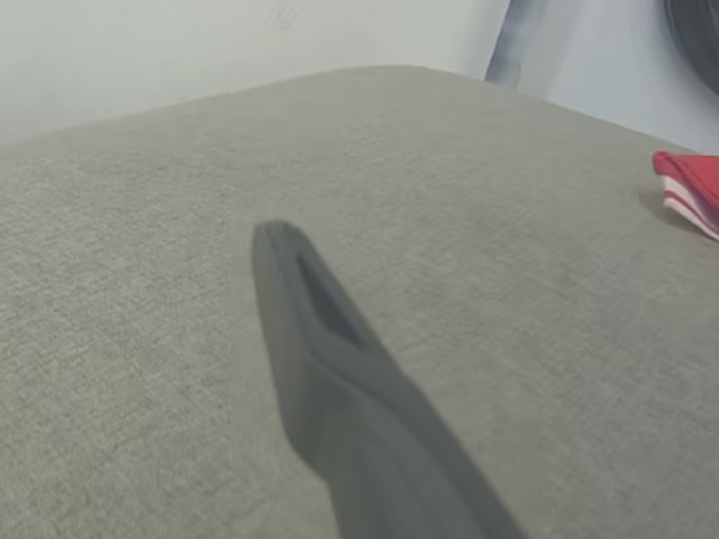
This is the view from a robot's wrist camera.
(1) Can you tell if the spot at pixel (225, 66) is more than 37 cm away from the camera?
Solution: Yes
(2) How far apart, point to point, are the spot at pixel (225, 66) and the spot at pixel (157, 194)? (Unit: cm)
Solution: 44.0 cm
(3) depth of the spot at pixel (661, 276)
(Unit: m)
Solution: 0.357 m
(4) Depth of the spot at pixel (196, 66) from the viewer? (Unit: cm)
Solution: 68.9 cm
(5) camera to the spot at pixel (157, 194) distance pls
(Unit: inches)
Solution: 12.4 in
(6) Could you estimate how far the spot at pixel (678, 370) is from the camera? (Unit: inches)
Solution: 11.5 in
